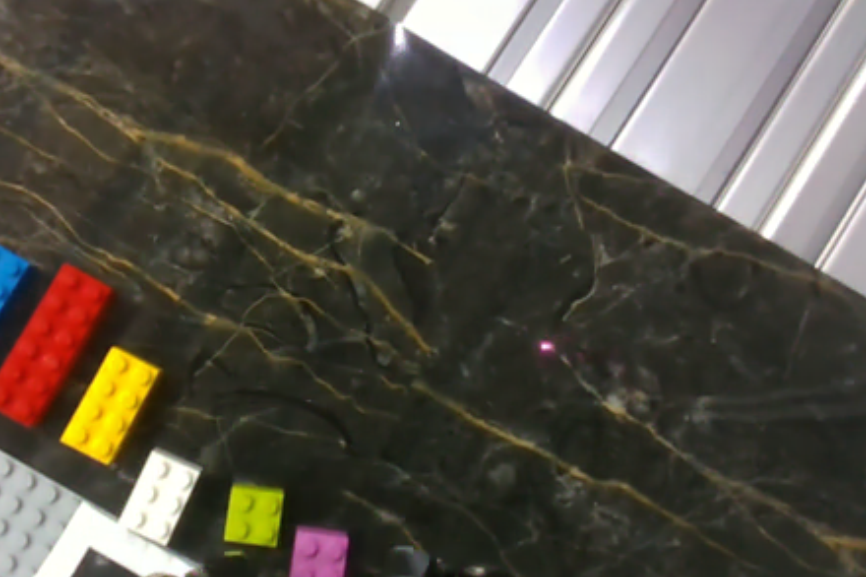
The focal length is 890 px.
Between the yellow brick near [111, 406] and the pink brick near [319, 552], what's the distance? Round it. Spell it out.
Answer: Three inches
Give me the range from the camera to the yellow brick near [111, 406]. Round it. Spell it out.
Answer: Eleven inches
